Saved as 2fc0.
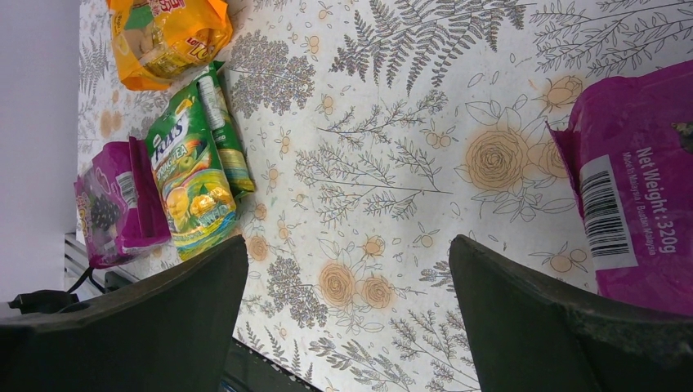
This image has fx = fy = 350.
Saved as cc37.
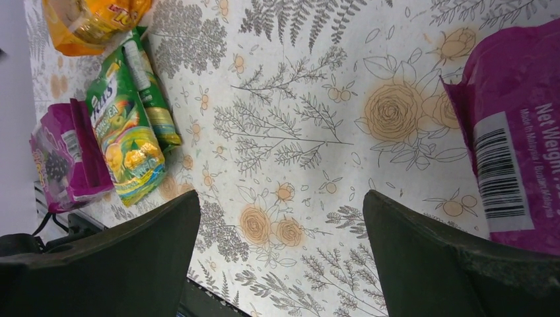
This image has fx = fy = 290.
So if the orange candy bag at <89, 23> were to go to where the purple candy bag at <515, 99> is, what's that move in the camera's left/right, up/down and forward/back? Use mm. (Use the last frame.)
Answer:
right: 318; down: 136; back: 216
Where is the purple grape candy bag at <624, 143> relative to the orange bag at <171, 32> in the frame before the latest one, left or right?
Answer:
right
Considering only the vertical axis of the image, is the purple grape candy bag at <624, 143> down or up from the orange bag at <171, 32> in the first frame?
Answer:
down
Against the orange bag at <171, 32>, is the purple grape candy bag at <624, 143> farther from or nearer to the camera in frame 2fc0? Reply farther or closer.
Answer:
closer
